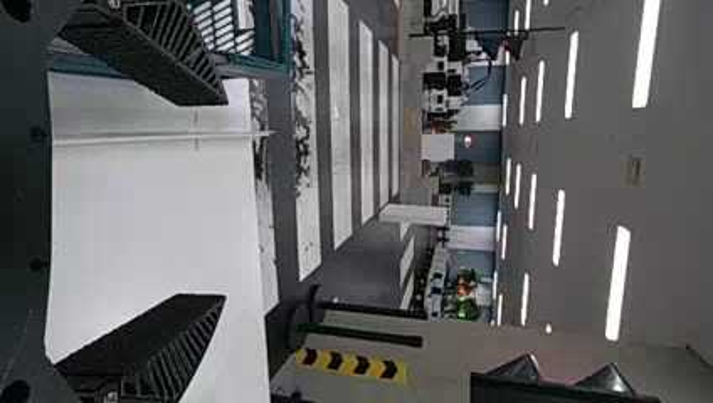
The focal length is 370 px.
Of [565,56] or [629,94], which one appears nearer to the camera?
[629,94]

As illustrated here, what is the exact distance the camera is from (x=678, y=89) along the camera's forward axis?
281.4cm

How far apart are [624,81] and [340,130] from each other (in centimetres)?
300.5

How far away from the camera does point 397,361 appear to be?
2445 millimetres

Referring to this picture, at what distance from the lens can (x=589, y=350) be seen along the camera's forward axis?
257.6 centimetres

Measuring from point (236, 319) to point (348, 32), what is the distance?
3.41m

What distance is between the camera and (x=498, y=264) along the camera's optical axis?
41.958ft

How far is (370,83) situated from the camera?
4.40 m

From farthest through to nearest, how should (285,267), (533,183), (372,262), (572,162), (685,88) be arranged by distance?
(533,183)
(572,162)
(372,262)
(685,88)
(285,267)

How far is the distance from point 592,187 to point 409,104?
354.9 cm

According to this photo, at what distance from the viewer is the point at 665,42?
3038mm

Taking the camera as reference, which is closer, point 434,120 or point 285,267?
point 285,267

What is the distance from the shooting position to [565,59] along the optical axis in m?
5.94

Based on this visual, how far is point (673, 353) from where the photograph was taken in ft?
8.18

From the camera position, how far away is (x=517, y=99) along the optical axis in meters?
10.87

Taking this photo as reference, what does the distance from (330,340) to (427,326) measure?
821mm

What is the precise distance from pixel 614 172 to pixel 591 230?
0.94 meters

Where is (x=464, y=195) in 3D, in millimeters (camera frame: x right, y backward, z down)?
(4087, -13772, -158)

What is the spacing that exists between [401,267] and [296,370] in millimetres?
4734

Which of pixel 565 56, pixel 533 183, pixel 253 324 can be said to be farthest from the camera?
pixel 533 183

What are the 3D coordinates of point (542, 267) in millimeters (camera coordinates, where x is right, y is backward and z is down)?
(3544, -6929, 1304)

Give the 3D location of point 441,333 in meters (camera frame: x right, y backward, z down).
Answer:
(0.666, -2.859, 1.053)
